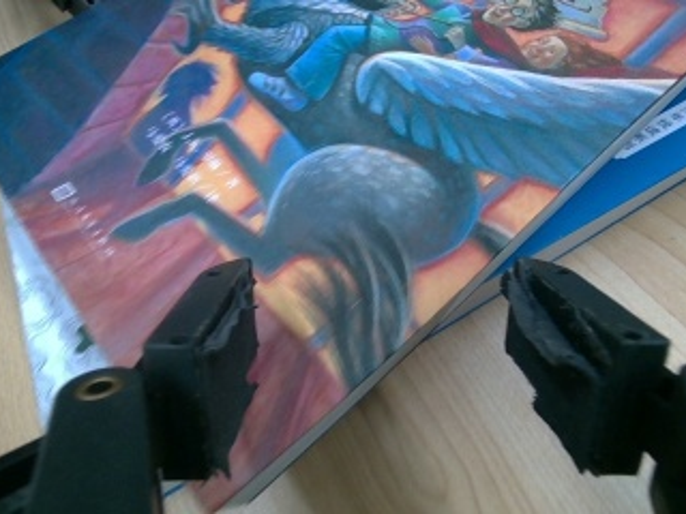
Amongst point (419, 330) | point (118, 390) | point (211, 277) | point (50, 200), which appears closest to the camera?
point (118, 390)

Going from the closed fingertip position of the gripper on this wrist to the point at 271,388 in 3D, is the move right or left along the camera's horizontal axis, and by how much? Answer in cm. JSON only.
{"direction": "left", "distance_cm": 2.4}

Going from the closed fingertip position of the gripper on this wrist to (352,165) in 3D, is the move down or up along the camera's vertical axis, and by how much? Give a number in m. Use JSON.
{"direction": "up", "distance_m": 0.032}

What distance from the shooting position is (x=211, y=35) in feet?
0.52

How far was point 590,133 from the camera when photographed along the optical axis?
121 millimetres

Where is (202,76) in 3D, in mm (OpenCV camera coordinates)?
(-45, -58, 149)

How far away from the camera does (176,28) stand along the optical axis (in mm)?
160

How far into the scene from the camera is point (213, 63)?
0.15m

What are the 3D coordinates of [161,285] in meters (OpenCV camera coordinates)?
(-0.044, 0.007, 0.113)

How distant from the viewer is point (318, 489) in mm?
137

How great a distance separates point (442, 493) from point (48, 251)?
0.13 meters

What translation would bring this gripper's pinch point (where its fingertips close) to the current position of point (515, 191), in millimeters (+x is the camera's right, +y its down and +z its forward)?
(35, -23, 6)

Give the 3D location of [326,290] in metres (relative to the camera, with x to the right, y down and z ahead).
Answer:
(-0.004, 0.008, 0.111)

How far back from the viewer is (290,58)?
5.91 inches

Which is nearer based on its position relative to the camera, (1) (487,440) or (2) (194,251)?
(2) (194,251)

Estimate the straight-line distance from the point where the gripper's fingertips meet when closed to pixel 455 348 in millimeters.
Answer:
56

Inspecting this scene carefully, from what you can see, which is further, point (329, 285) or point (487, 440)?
point (487, 440)

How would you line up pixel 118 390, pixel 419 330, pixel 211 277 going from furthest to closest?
1. pixel 419 330
2. pixel 211 277
3. pixel 118 390

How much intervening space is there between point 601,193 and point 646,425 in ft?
0.29

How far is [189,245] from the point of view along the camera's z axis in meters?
0.12

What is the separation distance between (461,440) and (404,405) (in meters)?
0.02

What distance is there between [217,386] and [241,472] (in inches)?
0.74

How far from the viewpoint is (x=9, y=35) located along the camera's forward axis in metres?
0.24

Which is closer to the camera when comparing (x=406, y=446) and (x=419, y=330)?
(x=419, y=330)

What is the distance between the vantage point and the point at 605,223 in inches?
6.23

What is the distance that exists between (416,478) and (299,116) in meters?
0.11

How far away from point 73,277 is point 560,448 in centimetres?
14.4
